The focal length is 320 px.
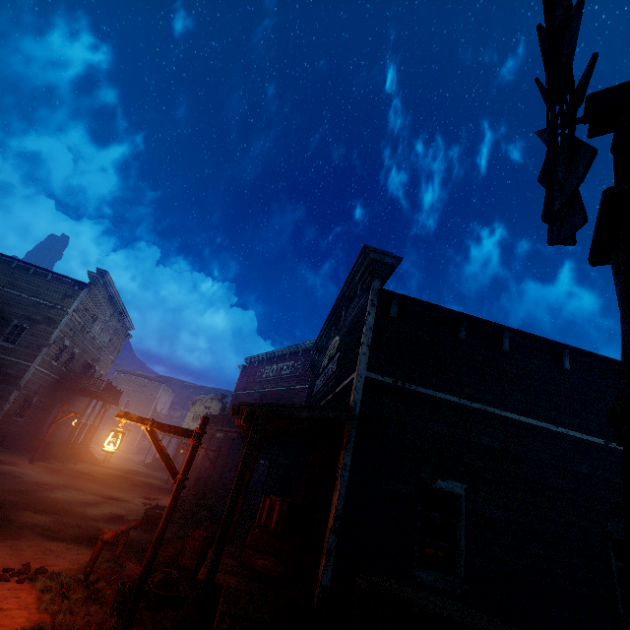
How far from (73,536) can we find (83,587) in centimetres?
333

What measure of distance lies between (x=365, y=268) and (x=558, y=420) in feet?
18.8

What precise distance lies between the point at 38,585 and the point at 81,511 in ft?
21.8

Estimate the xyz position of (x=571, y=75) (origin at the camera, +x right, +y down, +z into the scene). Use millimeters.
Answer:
(2345, -2192, 2881)

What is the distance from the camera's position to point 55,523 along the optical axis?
920 cm

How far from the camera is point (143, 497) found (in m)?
16.5

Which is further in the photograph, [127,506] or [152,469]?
[152,469]

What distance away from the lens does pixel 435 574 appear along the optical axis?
5.51 metres

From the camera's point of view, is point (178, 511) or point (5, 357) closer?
point (178, 511)

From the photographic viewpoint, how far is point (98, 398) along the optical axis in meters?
25.3

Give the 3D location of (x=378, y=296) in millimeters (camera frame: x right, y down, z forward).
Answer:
(1575, -452, 7812)

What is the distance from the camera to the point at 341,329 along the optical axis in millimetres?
11195

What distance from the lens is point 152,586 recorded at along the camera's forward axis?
231 inches

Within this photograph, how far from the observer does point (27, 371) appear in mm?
19594

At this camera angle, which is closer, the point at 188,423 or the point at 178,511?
the point at 178,511

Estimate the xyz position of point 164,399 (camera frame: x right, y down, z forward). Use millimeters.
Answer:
(-26464, 14837, 55531)

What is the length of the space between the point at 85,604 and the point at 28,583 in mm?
1354

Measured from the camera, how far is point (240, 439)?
28234 mm

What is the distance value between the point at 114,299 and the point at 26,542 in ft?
78.4

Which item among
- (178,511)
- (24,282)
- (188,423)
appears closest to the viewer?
(178,511)

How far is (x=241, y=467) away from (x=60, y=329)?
72.7 ft

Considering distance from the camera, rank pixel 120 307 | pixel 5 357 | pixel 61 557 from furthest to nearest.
1. pixel 120 307
2. pixel 5 357
3. pixel 61 557

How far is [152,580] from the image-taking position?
6.40 meters
